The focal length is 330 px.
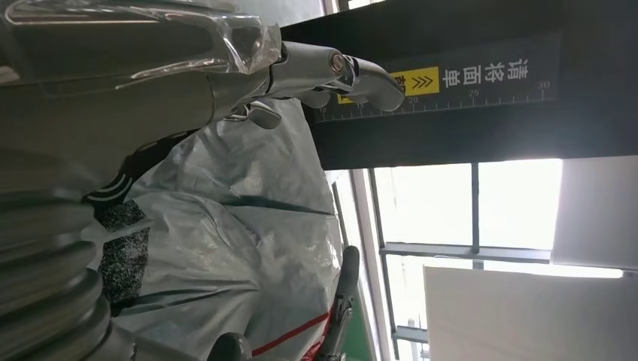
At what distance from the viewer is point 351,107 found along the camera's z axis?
1.126 ft
